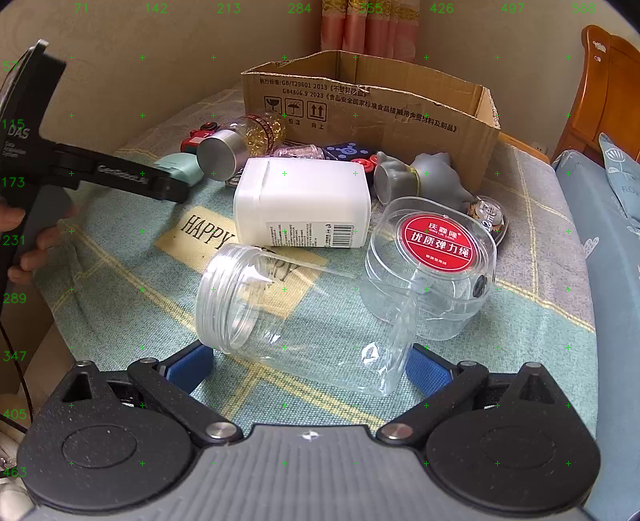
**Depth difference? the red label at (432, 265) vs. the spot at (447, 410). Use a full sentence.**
Measured from the camera, the red label at (432, 265) sits behind the spot at (447, 410) by 8.0 cm.

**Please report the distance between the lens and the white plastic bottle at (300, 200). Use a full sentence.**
The distance from the camera to the white plastic bottle at (300, 200) is 17.3 cm.

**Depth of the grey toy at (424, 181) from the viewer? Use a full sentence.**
In this image, the depth of the grey toy at (424, 181) is roughly 20.1 cm.

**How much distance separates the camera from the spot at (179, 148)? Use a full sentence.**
In camera coordinates, the spot at (179, 148) has a depth of 29.7 cm.

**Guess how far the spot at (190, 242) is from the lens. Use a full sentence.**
In this image, the depth of the spot at (190, 242) is roughly 20.3 cm.

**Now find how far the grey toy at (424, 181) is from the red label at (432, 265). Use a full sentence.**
The direct distance between the red label at (432, 265) and the grey toy at (424, 181) works out to 8.9 cm.

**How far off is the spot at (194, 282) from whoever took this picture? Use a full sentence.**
From the viewpoint of this photo, the spot at (194, 282) is 18.1 cm away.

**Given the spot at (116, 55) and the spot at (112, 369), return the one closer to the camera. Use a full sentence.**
The nearer to the camera, of the spot at (116, 55) and the spot at (112, 369), is the spot at (112, 369).

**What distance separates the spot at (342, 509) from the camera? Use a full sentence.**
Seen from the camera, the spot at (342, 509) lies at a depth of 3.6 cm.

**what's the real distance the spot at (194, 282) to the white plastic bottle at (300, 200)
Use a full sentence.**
The distance from the spot at (194, 282) to the white plastic bottle at (300, 200) is 8.4 cm.

